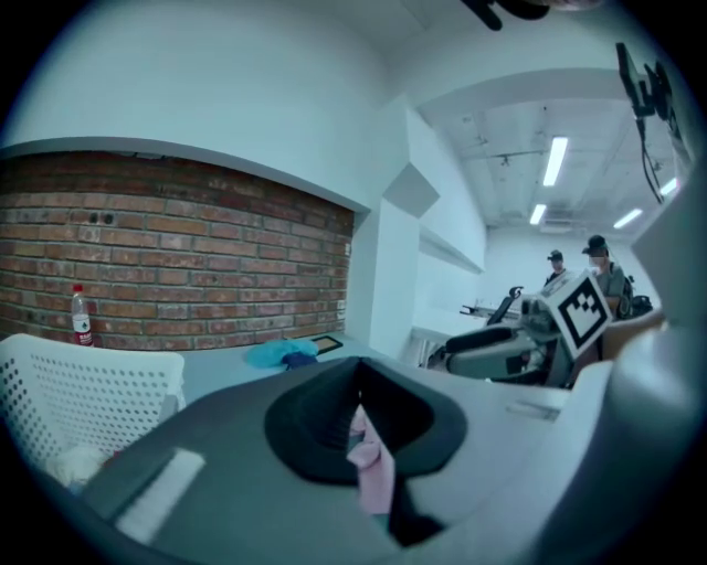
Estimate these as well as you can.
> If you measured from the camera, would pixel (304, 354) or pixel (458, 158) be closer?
Pixel (304, 354).
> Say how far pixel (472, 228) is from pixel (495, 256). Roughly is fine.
2.40 meters.
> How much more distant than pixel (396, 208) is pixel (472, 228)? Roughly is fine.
1.79 meters.
